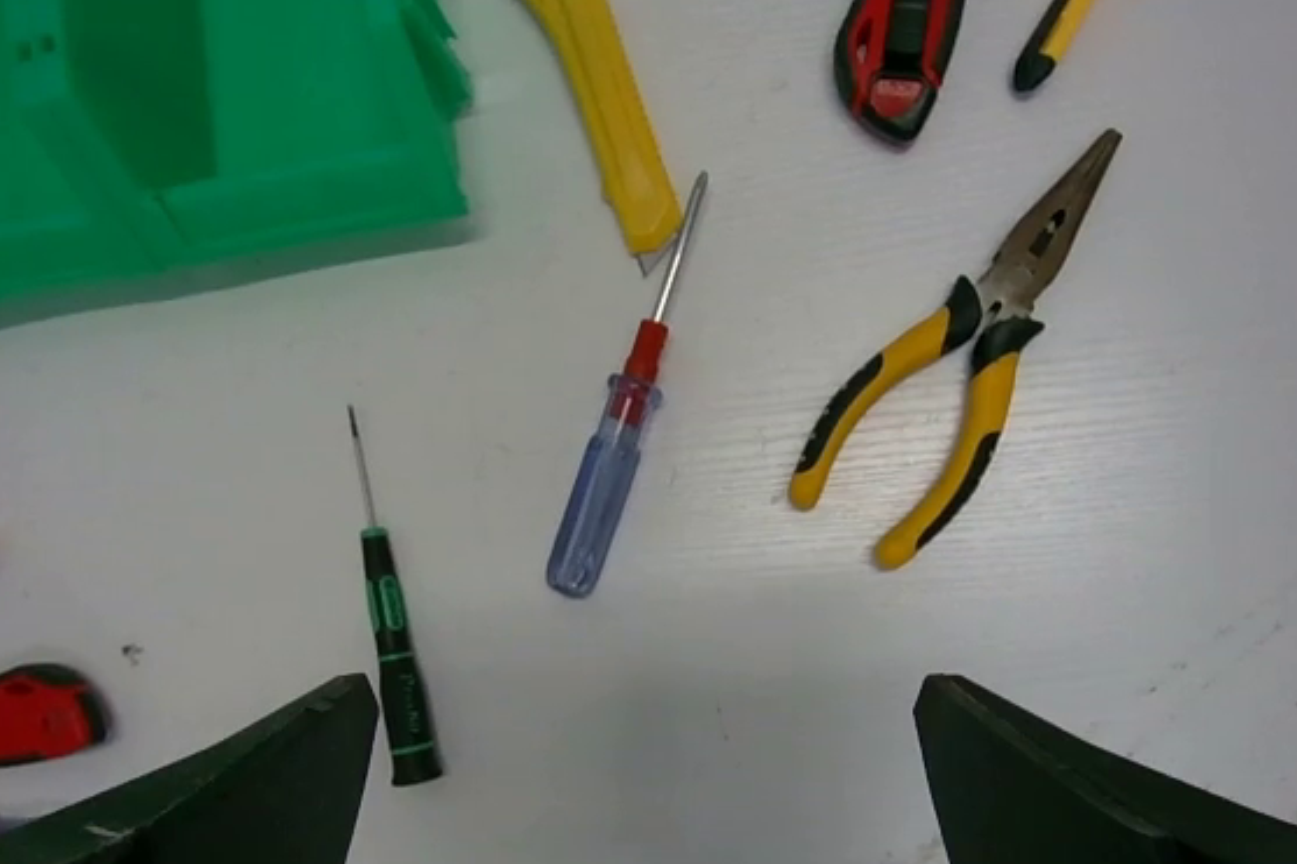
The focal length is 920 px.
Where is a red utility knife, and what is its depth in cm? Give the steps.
Location: (892, 50)
Edge pixels: (838, 34), (944, 69)
Size in pixels = √((944 - 838)² + (69 - 34)²) = 112 px
Actual size ≈ 3.8 cm
Depth = focal length · actual size / size in pixels = 920 · 3.8 / 112 = 31.2 cm
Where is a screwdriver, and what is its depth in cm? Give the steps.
Location: (608, 464)
Edge pixels: (564, 594), (707, 186)
Size in pixels = √((707 - 564)² + (594 - 186)²) = 432 px
Actual size ≈ 15.8 cm
Depth = focal length · actual size / size in pixels = 920 · 15.8 / 432 = 33.6 cm
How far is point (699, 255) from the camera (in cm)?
33.4
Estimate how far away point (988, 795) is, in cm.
11.8
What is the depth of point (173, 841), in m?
0.088
